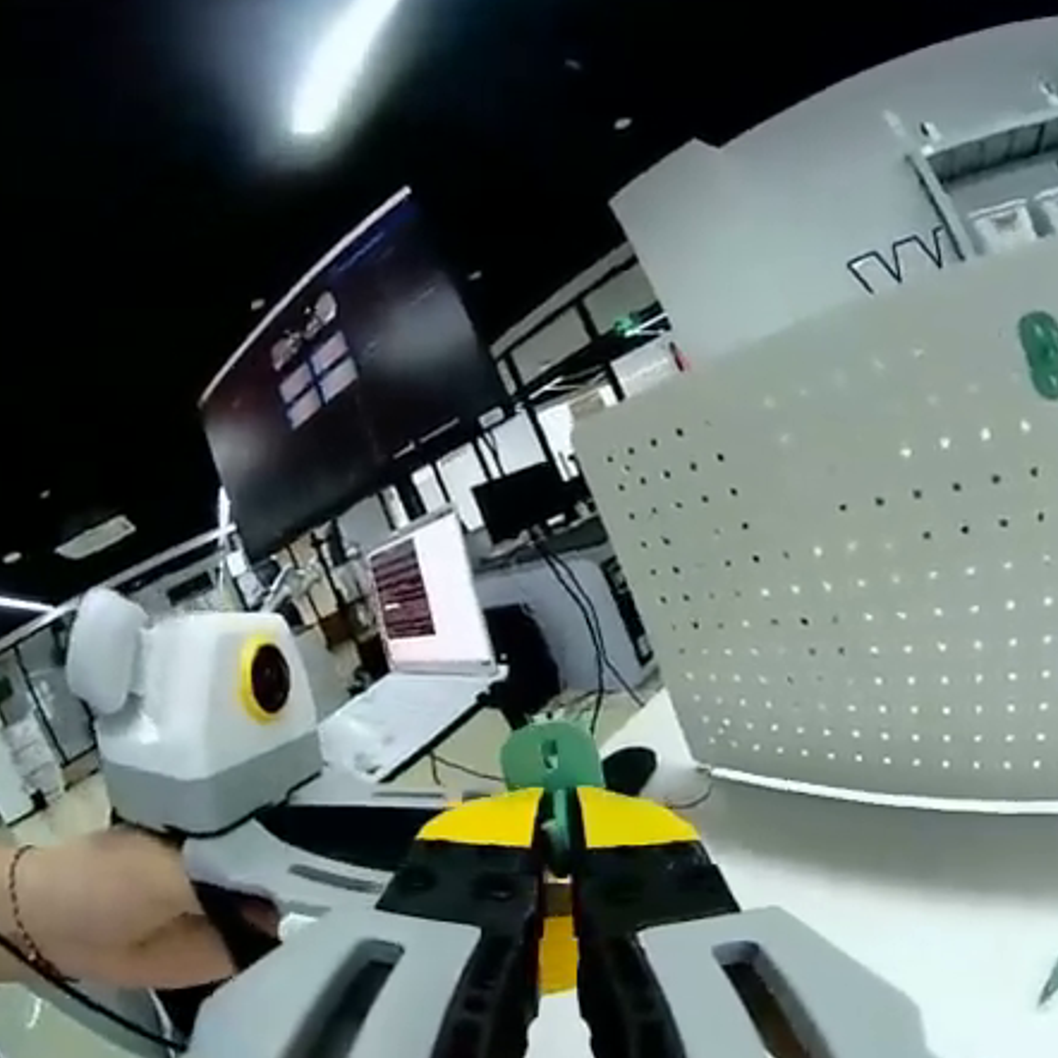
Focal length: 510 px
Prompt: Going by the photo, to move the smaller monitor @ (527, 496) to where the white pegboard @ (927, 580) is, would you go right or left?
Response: Right

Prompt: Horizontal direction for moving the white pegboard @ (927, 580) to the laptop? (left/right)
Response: Left

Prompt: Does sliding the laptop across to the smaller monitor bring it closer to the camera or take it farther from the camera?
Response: Farther

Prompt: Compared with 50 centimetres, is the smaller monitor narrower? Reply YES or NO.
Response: YES

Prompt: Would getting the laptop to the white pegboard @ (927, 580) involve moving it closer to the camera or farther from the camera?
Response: Closer

